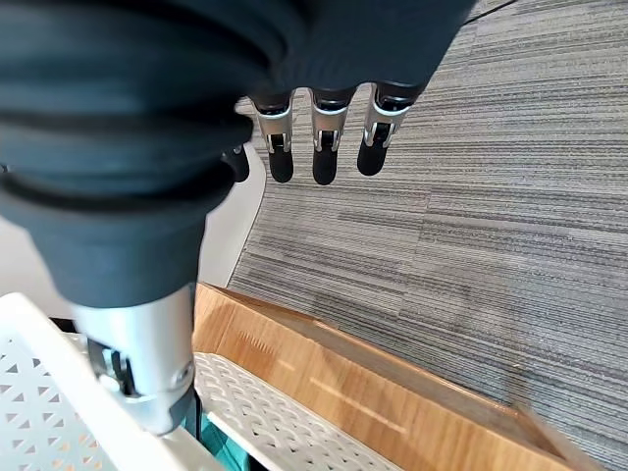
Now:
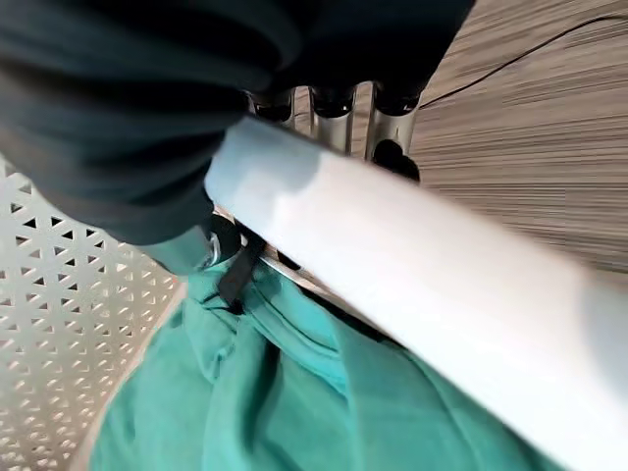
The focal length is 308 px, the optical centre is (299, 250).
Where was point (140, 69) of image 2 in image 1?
on the gripper
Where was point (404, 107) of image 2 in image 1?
on the gripper
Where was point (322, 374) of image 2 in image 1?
out of view
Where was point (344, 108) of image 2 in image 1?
on the gripper
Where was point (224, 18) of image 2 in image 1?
on the gripper
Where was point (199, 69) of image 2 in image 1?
on the gripper
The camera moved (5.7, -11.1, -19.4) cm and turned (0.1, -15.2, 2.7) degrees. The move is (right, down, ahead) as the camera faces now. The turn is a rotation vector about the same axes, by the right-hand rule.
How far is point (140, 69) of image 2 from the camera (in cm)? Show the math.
In image 1: it moves with the camera, so can't triangulate
Estimated depth ≈ 4.7 cm
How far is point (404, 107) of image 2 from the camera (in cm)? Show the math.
In image 1: it moves with the camera, so can't triangulate
Estimated depth ≈ 10.8 cm
